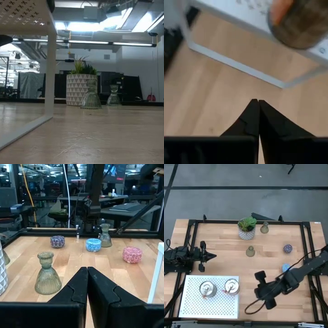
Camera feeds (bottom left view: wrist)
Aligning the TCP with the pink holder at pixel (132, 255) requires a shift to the right.
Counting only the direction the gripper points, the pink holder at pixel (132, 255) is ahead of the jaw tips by 35.8 cm.
